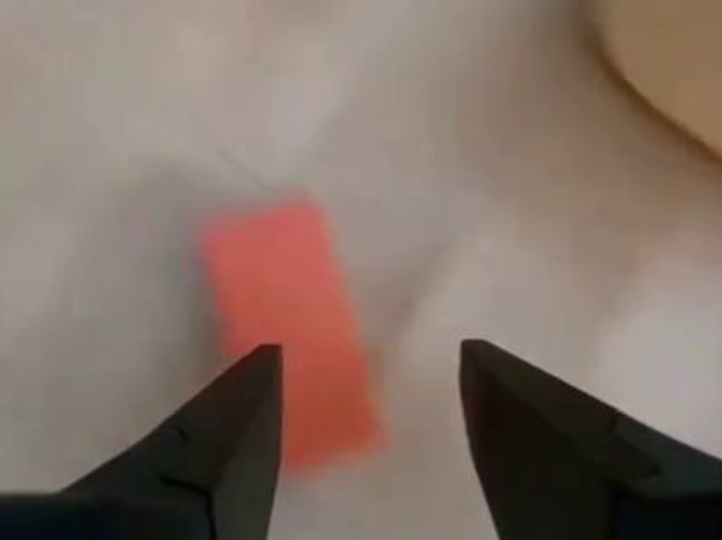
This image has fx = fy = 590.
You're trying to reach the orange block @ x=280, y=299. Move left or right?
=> It's left for the orange block @ x=280, y=299.
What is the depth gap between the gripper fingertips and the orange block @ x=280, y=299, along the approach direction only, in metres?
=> Roughly 0.026 metres.
